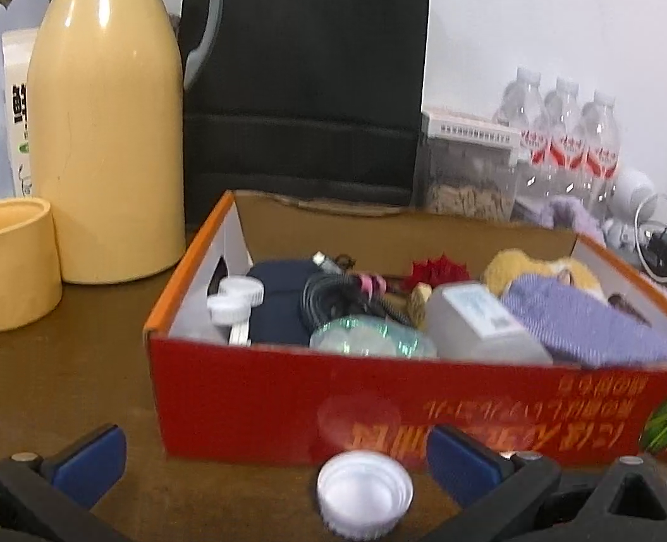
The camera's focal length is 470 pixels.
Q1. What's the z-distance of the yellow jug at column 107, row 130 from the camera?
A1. 12.5 in

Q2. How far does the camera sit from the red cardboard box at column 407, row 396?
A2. 7.4 in

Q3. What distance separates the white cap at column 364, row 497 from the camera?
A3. 7.1 in

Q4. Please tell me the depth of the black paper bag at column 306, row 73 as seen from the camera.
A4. 17.8 in

